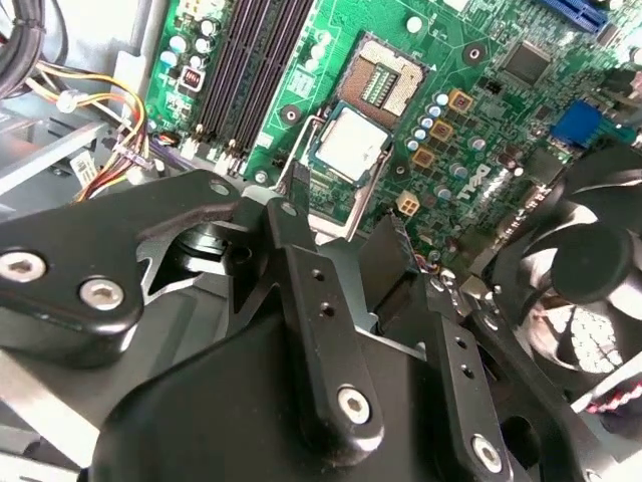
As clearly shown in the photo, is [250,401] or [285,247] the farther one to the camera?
[285,247]

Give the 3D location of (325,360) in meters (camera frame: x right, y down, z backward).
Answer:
(0.001, 0.021, -0.068)

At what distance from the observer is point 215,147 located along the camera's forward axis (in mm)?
233

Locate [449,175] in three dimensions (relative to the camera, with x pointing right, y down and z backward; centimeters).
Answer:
(8.1, -4.0, -24.6)

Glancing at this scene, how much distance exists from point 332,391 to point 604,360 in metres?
0.13

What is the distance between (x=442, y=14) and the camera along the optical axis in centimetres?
20.2

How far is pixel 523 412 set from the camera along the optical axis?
0.10m

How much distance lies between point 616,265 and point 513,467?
0.12 meters

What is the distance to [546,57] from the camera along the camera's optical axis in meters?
0.21

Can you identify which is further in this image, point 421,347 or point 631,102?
point 631,102

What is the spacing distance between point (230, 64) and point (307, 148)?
0.198 ft

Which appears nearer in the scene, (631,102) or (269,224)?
(269,224)

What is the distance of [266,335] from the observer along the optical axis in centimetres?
7.6

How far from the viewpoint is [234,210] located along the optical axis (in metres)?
0.11

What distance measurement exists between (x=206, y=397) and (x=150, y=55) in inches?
8.67

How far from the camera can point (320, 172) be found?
24.9cm

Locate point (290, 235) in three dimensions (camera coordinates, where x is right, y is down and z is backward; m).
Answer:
(-0.008, -0.001, -0.103)

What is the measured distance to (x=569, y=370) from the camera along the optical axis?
0.512ft

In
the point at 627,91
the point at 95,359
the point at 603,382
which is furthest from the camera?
the point at 627,91

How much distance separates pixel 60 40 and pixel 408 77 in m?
0.20

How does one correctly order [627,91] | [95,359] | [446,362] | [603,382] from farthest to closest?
1. [627,91]
2. [603,382]
3. [446,362]
4. [95,359]

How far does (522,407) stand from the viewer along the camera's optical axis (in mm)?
98

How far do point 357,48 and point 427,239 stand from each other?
12.8cm
